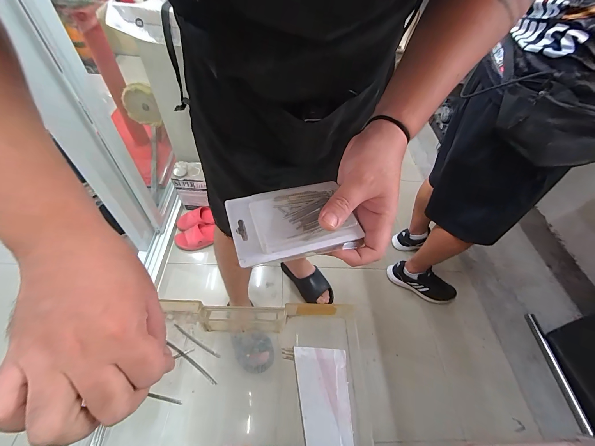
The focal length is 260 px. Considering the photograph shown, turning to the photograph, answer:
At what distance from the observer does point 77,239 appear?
204 mm

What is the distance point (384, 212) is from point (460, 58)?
0.19 m

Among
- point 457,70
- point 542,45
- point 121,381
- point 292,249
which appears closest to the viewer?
point 121,381

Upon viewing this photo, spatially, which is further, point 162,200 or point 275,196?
point 162,200

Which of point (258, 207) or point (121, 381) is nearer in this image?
point (121, 381)

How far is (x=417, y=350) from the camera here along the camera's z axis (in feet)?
3.38

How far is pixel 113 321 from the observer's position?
184mm

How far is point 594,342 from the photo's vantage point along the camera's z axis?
82.4 cm

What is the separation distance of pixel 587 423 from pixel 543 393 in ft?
0.36

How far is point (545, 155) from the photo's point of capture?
534 mm

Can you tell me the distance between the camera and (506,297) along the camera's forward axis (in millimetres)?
1109

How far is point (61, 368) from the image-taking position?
0.559ft

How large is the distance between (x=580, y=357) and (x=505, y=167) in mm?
748

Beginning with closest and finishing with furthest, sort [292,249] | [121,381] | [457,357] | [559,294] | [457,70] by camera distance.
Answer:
1. [121,381]
2. [292,249]
3. [457,70]
4. [457,357]
5. [559,294]

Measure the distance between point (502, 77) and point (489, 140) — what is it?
0.14 meters

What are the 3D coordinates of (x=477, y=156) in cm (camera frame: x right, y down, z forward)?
(49.0, -18.2, 69.9)

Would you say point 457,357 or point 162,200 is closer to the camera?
point 457,357

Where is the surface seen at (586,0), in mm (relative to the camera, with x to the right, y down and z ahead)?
(515, -397, 458)

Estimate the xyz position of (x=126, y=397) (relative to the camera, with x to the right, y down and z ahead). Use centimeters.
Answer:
(-12.4, 12.7, 18.6)

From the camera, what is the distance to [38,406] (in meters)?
0.16

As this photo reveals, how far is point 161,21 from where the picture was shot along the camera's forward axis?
0.74 meters

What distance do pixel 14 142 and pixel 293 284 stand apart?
3.053 feet

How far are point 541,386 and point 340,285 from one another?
0.77 metres
